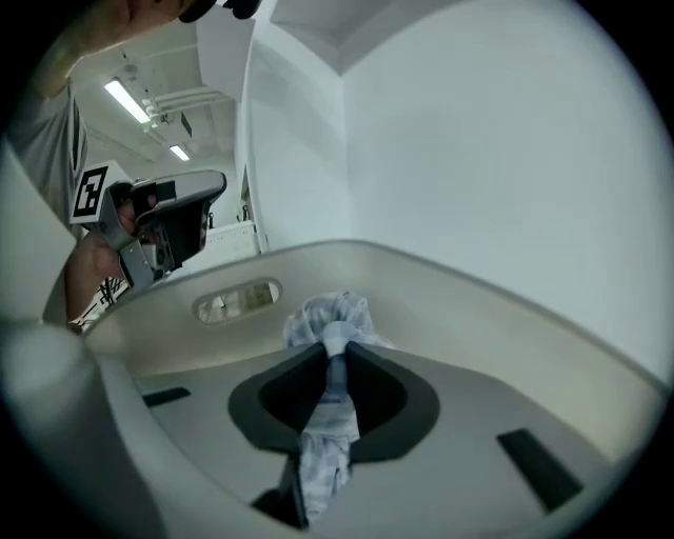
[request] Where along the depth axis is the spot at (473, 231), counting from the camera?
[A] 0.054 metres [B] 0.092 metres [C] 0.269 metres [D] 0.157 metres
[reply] [D] 0.157 metres
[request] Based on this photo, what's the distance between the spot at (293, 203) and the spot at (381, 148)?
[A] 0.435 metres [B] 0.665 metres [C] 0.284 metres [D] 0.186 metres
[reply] [D] 0.186 metres
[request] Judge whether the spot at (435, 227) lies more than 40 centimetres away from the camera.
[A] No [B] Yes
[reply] [A] No
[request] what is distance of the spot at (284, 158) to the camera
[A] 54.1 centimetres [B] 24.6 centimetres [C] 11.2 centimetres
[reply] [B] 24.6 centimetres
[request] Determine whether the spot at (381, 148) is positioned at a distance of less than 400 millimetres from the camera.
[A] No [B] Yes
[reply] [B] Yes
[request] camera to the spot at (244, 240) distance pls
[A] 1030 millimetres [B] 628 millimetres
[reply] [B] 628 millimetres
